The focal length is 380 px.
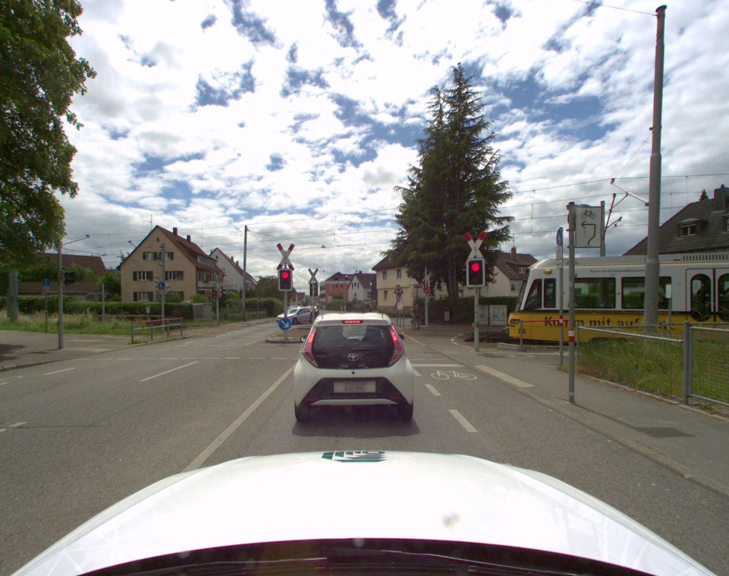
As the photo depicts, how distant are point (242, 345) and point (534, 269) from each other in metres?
12.3

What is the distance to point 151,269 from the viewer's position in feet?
173

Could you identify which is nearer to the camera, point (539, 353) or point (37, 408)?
point (37, 408)

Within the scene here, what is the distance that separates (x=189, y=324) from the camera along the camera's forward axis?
3136cm

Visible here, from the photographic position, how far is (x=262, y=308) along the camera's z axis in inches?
2129

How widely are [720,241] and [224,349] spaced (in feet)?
125

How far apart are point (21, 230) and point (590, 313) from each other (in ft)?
69.9

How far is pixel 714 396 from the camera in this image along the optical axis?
5.87 meters

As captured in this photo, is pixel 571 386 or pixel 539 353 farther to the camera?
pixel 539 353

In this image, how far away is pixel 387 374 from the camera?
501 centimetres

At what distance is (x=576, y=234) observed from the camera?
6135 mm

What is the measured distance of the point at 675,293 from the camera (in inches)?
562

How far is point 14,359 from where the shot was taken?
11.2 meters

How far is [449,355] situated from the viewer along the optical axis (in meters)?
12.4

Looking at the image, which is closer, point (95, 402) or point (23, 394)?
point (95, 402)

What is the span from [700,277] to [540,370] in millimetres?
9523

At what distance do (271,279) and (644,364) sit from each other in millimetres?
68836

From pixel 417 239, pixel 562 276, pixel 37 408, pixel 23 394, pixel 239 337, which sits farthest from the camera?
pixel 417 239

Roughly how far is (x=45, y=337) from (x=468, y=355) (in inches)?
794

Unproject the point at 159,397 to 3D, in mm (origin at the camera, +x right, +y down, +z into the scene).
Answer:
(-3531, 1860, 6368)

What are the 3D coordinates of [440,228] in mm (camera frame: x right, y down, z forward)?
(5734, -4469, 30013)

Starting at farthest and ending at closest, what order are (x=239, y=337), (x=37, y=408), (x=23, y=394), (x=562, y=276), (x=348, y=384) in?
(x=239, y=337), (x=562, y=276), (x=23, y=394), (x=37, y=408), (x=348, y=384)

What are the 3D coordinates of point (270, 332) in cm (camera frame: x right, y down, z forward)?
(-601, 278, 2391)
